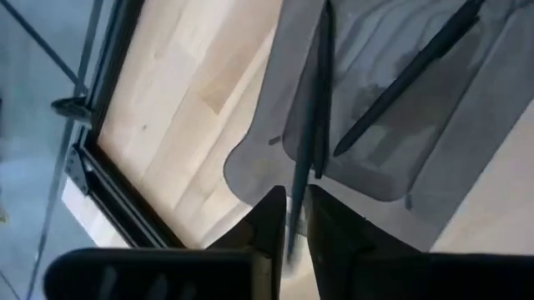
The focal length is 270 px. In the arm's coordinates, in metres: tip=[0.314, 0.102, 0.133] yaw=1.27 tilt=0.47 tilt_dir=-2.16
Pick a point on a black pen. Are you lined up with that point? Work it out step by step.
Black pen: at (464, 19)
Spot straight below the gripper: (353, 142)
Gap right in the picture ≈ 0.068 m
Gap up in the picture ≈ 0.089 m
Picture right, in the arm's axes = (cos(yaw), sin(yaw)) = (cos(1.27), sin(1.27)) = (0.296, 0.955)
Picture up, in the arm's axes = (-sin(yaw), cos(yaw)) = (-0.955, 0.296)
Move = gap right × picture right + gap up × picture up = 0.068 × (0.296, 0.955) + 0.089 × (-0.955, 0.296) = (-0.065, 0.091) m
New position = tip + move = (0.314, 0.102) + (-0.065, 0.091) = (0.249, 0.193) m
Distance to move = √((-0.065)² + 0.091²) = 0.112 m
Lined up (within 0.02 m)? 0.112 ≥ 0.02, so no
